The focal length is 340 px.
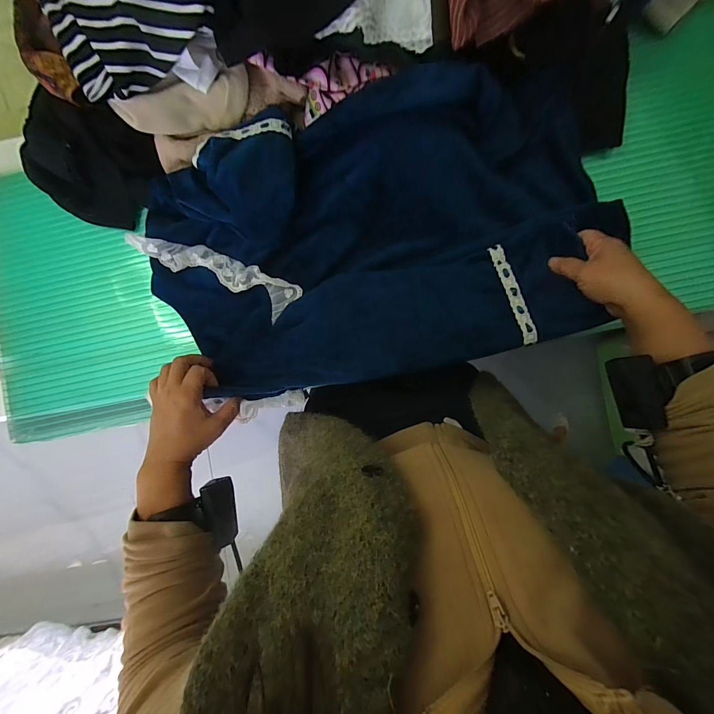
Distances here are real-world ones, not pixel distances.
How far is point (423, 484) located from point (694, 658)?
15.5 centimetres

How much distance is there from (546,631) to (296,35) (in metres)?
0.531

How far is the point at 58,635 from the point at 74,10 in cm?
115.9

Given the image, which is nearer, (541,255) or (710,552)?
(710,552)

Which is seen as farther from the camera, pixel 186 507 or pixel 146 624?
pixel 186 507

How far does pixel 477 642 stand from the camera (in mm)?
173

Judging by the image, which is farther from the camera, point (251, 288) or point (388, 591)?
point (251, 288)

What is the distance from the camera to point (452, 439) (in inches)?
16.38

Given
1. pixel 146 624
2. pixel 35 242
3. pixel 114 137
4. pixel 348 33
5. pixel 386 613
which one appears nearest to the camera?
pixel 386 613

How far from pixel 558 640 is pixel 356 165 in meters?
0.476

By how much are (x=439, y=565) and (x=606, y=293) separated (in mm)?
326

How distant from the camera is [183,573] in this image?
1.099ft

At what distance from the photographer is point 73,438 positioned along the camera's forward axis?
3.756 ft

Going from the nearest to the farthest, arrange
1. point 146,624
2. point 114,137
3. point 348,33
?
point 146,624, point 348,33, point 114,137

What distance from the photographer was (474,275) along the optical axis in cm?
44.8

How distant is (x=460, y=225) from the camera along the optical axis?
0.447m

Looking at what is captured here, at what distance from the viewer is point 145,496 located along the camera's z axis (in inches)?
13.92

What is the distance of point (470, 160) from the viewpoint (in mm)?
436

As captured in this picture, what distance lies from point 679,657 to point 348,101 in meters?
0.525

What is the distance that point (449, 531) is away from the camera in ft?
0.751

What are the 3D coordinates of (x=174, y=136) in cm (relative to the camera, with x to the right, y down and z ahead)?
(-23.5, -28.4, 43.7)

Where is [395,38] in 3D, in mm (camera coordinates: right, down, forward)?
(41, -349, 377)

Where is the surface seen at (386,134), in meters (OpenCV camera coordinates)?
(0.035, -0.273, 0.421)
